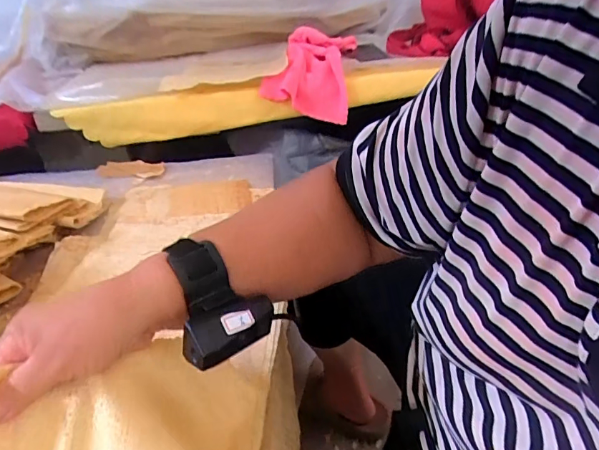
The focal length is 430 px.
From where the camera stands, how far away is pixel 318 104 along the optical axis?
2.655 ft

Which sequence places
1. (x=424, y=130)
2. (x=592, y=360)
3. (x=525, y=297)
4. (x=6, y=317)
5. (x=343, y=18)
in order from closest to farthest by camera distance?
(x=592, y=360)
(x=525, y=297)
(x=424, y=130)
(x=6, y=317)
(x=343, y=18)

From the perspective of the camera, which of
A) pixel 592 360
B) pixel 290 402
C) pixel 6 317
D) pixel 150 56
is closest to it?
pixel 592 360

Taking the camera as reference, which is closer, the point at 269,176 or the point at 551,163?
the point at 551,163

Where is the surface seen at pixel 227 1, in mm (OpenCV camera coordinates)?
(-161, -504, 979)

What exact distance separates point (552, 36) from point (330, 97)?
24.31 inches

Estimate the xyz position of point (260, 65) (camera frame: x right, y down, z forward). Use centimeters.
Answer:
(-9.1, -37.4, 102.0)

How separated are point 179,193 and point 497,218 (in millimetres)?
580

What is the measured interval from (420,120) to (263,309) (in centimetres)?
18.4

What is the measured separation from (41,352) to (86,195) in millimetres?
524

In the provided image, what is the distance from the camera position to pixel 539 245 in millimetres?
239

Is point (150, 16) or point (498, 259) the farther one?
point (150, 16)

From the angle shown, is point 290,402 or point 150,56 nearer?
point 290,402

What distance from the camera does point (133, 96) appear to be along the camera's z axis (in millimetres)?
822

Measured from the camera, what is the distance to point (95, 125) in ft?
2.745

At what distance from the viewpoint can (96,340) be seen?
0.292 m

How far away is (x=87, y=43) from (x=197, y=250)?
0.925 metres

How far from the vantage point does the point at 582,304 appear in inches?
8.72

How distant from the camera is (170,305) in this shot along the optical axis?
31.4cm

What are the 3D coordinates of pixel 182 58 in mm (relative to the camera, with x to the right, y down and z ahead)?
(-300, -428, 1117)

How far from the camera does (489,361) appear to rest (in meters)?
0.282

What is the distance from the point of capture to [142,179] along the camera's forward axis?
2.667 feet

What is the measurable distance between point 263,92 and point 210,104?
10.7 cm
